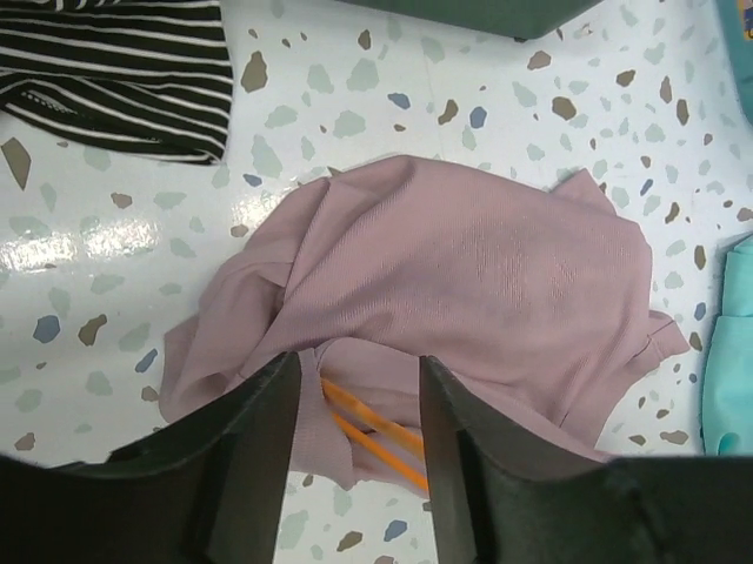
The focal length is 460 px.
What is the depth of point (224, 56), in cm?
25.5
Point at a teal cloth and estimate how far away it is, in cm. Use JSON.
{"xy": [727, 381], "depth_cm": 36.7}
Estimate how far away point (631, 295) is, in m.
0.322
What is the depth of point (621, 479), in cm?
3.3
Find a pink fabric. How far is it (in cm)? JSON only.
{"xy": [388, 263], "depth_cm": 26.7}
